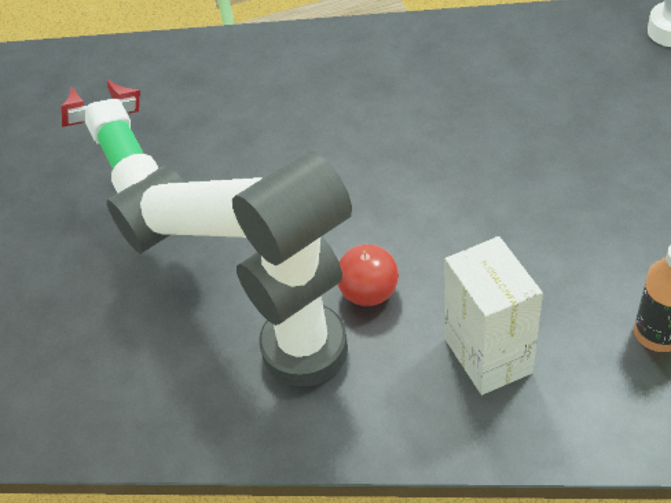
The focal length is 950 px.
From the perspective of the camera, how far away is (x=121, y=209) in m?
1.152

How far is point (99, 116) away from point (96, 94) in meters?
0.296

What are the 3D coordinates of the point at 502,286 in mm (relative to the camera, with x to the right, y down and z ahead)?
(175, 37, 1019)

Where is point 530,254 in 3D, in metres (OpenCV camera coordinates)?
(0.247, 0.005, 1.241)

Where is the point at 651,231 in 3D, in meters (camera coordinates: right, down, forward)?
(0.400, -0.025, 1.248)

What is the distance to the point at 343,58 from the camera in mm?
1529

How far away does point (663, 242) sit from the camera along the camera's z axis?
48.63 inches

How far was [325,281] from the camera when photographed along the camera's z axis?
1039 mm

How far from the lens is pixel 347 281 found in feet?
3.838

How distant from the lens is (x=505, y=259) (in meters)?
1.042

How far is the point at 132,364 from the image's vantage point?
1186 mm

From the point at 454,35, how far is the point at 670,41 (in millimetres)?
318

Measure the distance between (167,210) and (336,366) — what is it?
0.893 feet

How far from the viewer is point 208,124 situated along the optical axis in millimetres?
1461

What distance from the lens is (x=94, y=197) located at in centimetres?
138.3
